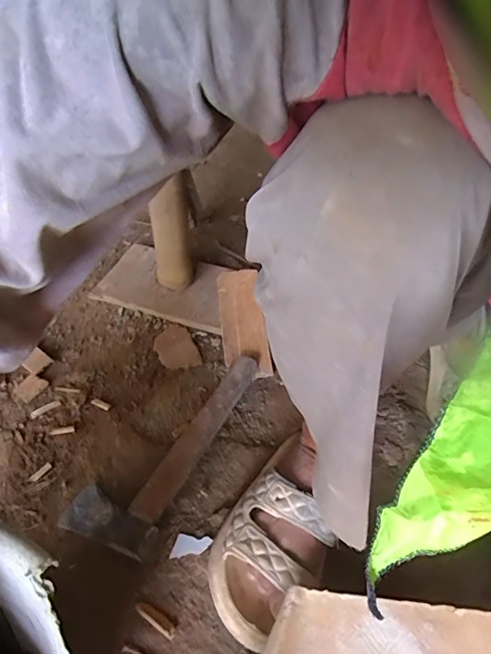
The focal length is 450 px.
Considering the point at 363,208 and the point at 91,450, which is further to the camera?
the point at 91,450

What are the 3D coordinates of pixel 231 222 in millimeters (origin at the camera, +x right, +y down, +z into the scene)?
(-33, -247, 1047)

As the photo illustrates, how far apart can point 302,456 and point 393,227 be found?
35.3 cm

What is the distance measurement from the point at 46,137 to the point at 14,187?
2.7cm

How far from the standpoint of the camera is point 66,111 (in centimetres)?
19.2

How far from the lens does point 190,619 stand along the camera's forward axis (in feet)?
1.422

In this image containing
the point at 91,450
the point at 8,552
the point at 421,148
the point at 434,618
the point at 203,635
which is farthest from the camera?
the point at 91,450

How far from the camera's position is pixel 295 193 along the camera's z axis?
20.6 centimetres

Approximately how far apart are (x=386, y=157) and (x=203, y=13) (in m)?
0.089

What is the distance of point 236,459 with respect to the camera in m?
0.564

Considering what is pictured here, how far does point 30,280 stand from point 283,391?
485mm

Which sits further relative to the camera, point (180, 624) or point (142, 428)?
point (142, 428)

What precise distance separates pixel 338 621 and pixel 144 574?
0.204 m

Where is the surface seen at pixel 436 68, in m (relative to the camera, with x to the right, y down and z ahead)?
(0.071, -0.096, 0.165)

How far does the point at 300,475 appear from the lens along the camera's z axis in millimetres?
472

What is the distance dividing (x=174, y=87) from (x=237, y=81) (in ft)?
0.088

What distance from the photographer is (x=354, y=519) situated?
0.313 m

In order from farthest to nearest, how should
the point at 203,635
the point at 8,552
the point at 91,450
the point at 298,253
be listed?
the point at 91,450 > the point at 203,635 > the point at 8,552 > the point at 298,253

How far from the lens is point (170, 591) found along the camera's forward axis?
44.8cm

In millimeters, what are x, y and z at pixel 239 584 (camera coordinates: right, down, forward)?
(-6, 258, 447)

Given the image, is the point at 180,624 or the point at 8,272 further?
the point at 180,624

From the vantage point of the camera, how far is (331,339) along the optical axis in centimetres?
23.3

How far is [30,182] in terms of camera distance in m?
0.198
